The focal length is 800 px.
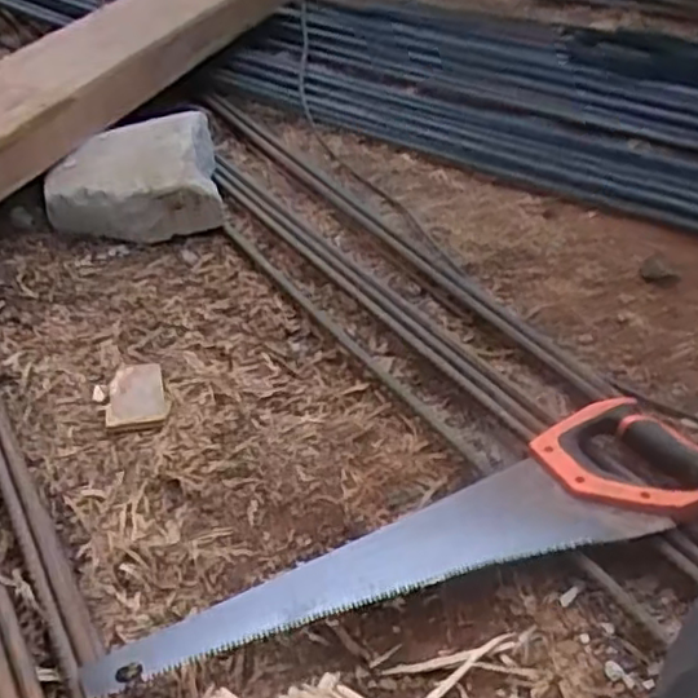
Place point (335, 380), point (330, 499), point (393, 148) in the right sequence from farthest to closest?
point (393, 148) > point (335, 380) > point (330, 499)

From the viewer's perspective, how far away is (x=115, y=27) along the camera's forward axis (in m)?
1.245

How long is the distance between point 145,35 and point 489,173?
1.850 feet

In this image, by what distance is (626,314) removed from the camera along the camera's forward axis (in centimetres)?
93.9

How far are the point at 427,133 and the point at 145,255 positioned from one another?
531 mm

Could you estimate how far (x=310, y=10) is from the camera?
155.4 cm

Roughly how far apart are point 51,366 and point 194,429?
0.573 ft

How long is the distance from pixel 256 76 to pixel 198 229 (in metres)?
0.469

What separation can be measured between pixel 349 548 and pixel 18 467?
290 millimetres

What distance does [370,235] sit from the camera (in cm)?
103.3

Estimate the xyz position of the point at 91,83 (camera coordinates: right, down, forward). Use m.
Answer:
(-0.344, -0.354, 1.085)

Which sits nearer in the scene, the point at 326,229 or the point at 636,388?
the point at 636,388

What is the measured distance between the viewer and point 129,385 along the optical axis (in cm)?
78.1

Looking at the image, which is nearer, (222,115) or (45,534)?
(45,534)

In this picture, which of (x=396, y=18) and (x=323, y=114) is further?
(x=396, y=18)

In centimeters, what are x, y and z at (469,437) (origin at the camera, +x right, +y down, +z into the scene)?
(11.4, 8.4, 75.8)

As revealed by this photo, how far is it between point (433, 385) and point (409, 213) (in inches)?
13.99

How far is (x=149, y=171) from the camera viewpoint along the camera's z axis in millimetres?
984

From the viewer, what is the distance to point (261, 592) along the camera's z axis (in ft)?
1.866

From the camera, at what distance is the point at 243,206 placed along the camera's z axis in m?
1.069

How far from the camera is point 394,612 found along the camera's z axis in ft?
2.027

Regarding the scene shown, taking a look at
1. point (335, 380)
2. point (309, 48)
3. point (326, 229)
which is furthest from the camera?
point (309, 48)

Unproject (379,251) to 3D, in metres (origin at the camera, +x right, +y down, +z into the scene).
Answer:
(0.038, -0.121, 1.009)
